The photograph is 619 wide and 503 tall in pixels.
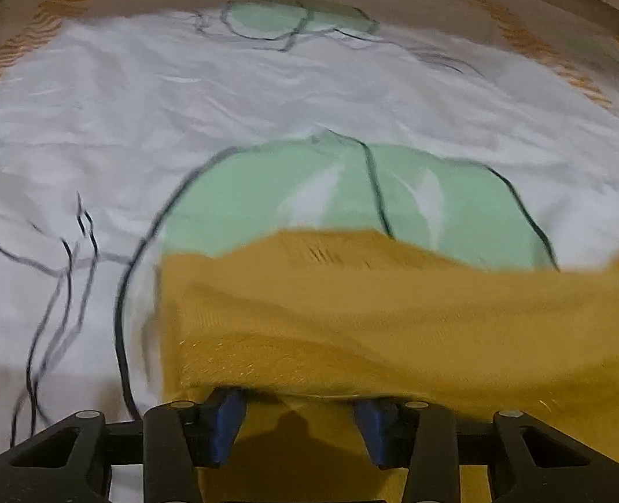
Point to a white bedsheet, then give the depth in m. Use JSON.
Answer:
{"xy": [45, 144], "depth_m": 0.256}

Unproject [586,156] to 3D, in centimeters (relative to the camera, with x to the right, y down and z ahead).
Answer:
(24.1, -8.8, 31.4)

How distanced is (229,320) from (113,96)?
0.270 meters

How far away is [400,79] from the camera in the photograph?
1.215 ft

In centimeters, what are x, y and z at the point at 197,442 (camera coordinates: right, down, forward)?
(-2.6, 4.4, 9.0)

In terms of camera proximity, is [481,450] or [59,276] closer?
[481,450]

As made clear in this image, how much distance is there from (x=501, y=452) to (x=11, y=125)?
36.6cm

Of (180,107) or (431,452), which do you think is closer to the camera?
(431,452)

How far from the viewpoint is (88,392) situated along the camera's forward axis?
0.445 ft

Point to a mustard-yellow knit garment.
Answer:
(422,318)

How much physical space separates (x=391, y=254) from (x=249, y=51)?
1.039ft

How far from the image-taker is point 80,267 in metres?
0.181

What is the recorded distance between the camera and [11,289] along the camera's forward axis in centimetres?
16.3

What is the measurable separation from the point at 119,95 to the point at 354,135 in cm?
19.3

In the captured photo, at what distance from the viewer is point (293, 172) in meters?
0.237

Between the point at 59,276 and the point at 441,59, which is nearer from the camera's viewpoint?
the point at 59,276

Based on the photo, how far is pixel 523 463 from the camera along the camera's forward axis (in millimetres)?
67

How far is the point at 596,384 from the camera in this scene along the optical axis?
12.8cm

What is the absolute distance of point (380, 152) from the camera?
253mm
